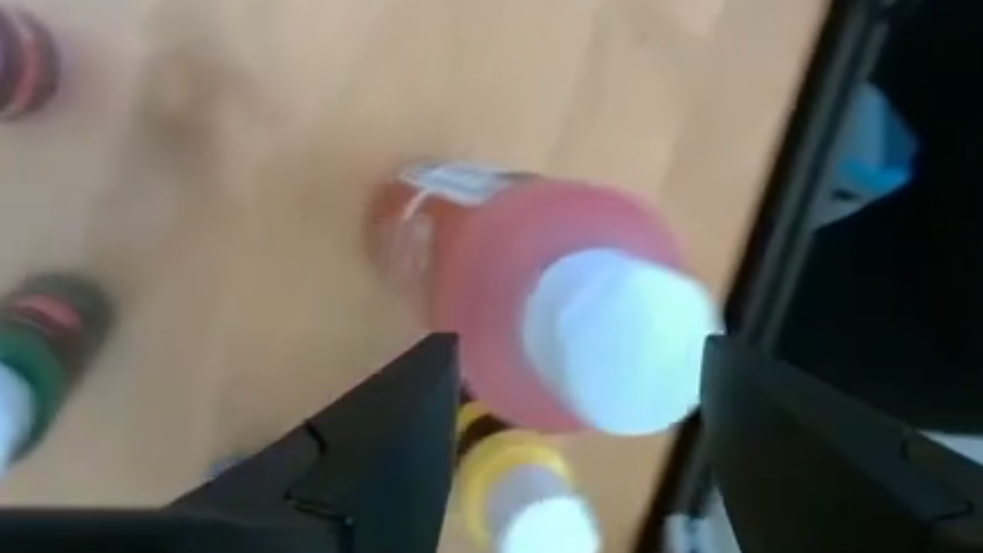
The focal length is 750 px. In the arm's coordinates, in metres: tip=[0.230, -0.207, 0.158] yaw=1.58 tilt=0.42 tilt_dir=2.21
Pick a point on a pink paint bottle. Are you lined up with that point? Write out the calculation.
Pink paint bottle: at (531, 255)
Going straight down, the gripper lands at: (567, 359)
Offset right in the image ≈ 0.003 m
Offset up in the image ≈ 0.013 m
Image right, in the arm's axes = (cos(yaw), sin(yaw)) = (cos(1.58), sin(1.58)) = (-0.009, 1.000)
Image up, in the arm's axes = (-sin(yaw), cos(yaw)) = (-1.000, -0.009)
Move = offset right × image right + offset up × image up = 0.003 × (-0.009, 1.000) + 0.013 × (-1.000, -0.009) = (-0.013, 0.003) m
Target = tip + move = (0.230, -0.207) + (-0.013, 0.003) = (0.217, -0.204) m
Distance to move = √((-0.013)² + 0.003²) = 0.013 m
Lined up (within 0.02 m)? 0.013 < 0.02, so yes
